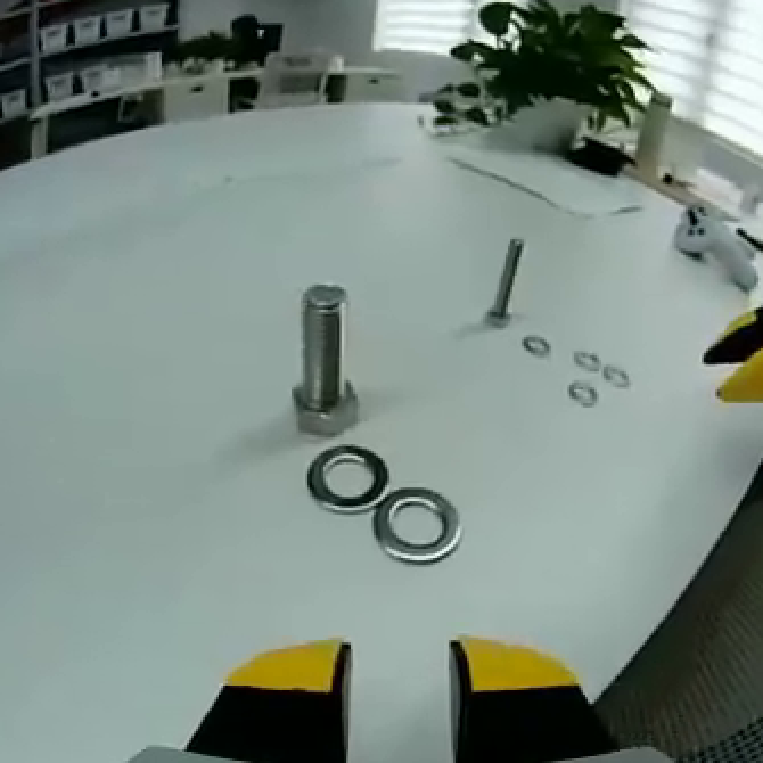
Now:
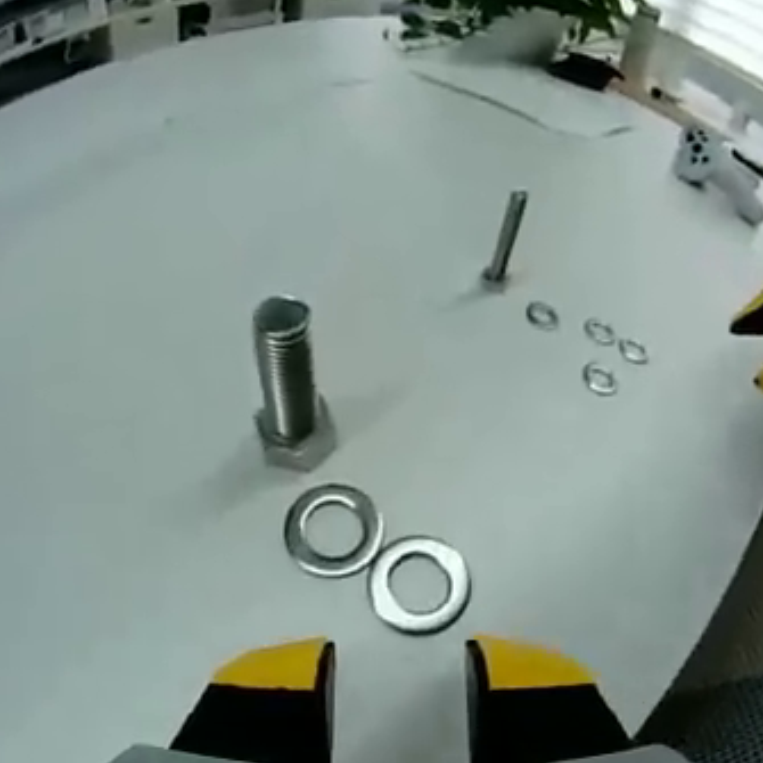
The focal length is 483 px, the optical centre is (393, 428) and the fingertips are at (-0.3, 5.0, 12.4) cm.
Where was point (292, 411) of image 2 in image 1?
[325, 373]
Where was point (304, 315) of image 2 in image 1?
[339, 295]
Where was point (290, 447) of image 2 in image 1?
[320, 411]
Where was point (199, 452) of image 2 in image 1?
[240, 417]
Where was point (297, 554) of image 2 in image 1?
[316, 494]
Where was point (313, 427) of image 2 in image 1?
[339, 398]
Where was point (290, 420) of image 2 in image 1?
[323, 381]
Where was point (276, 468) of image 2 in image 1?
[305, 433]
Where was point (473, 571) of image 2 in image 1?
[464, 524]
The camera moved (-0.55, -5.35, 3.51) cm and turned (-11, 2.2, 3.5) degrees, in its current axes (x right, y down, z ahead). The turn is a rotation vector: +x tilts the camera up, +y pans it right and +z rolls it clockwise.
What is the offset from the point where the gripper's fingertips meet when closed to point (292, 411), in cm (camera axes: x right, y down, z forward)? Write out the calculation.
Same point in image 1: (325, 373)
Lens distortion: small
Without the rotation = (325, 373) rotated by (11, -2.2, -3.5) degrees = (296, 280)
Disparity in y = 280 - 411 = -131 px
Pixels from centre = 280 - 428 = -148 px
Depth = (focal length * move down - pixels from centre * move ahead) / disparity = (483 * (-5.35) - (-148) * 3.51) / (-131) = (-2584.05 - (-519.48)) / (-131) = -2064.57 / (-131) = 15.8 cm
Right of the camera = (x - centre x) * depth / focal length = (292 - 393) * 15.8 / 483 = -3.3 cm
Down from the camera = (y - centre y) * depth / focal length = (411 - 428) * 15.8 / 483 = -0.6 cm
Offset = (right, down, depth) - fingertips = (-3.3, -0.6, 15.8) - (-0.3, 5.0, 12.4) = (-3.0, -5.6, 3.4) cm
Would the fingertips close on that exact spot? no
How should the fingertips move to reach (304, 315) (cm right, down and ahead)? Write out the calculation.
Same point in image 1: (339, 295)
Lens distortion: small
Without the rotation = (339, 295) rotated by (11, -2.2, -3.5) degrees = (304, 192)
Disparity in y = 192 - 315 = -123 px
Pixels from centre = 192 - 428 = -236 px
Depth = (focal length * move down - pixels from centre * move ahead) / disparity = (483 * (-5.35) - (-236) * 3.51) / (-123) = (-2584.05 - (-828.36)) / (-123) = -1755.69 / (-123) = 14.3 cm
Right of the camera = (x - centre x) * depth / focal length = (304 - 393) * 14.3 / 483 = -2.6 cm
Down from the camera = (y - centre y) * depth / focal length = (315 - 428) * 14.3 / 483 = -3.3 cm
Offset = (right, down, depth) - fingertips = (-2.6, -3.3, 14.3) - (-0.3, 5.0, 12.4) = (-2.3, -8.3, 1.9) cm
Would the fingertips close on that exact spot? no
